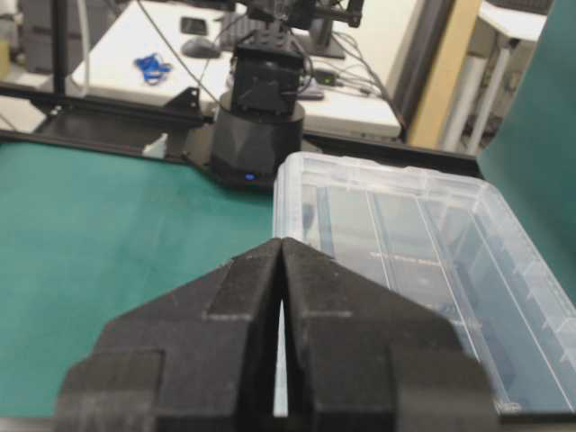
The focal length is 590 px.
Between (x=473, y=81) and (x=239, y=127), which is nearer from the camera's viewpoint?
(x=239, y=127)

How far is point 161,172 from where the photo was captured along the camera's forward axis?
803 mm

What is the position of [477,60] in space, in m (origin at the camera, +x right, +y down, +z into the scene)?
(0.737, -0.626, 2.238)

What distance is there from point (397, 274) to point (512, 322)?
9.4 centimetres

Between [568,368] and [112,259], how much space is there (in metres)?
0.444

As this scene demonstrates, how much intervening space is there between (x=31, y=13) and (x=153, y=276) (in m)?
2.459

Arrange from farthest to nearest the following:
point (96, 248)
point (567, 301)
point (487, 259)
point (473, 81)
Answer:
point (473, 81) → point (96, 248) → point (487, 259) → point (567, 301)

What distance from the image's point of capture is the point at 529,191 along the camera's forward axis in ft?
2.642

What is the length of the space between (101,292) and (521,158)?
1.943 ft

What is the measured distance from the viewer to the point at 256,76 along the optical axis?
692 millimetres

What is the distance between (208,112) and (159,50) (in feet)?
1.282

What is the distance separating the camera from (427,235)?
54.0 cm

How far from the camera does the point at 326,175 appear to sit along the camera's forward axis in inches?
19.95

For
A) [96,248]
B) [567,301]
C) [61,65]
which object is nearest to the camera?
[567,301]

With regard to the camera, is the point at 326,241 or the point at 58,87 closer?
the point at 326,241

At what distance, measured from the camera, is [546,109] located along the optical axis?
74.1 centimetres

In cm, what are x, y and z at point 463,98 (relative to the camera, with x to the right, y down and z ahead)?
(70.6, -49.8, 231.7)

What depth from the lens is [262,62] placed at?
683 mm

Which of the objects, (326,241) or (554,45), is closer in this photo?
(326,241)

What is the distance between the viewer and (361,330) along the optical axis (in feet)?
0.277

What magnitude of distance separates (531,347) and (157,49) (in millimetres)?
1120

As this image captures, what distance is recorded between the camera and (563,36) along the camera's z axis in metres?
0.688

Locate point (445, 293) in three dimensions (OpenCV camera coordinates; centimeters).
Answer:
(12.9, 5.6, 46.8)
